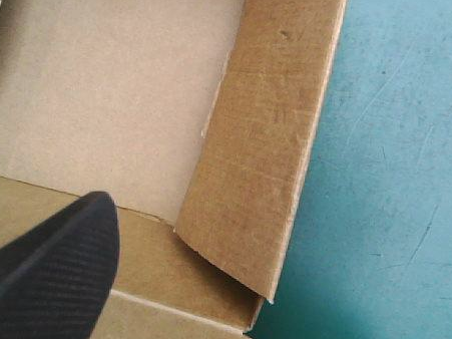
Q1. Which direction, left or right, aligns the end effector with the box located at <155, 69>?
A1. left

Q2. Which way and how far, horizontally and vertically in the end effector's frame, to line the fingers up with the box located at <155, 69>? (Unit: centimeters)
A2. left: 9.2, down: 2.8

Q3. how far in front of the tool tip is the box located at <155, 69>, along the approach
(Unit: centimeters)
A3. 22.3

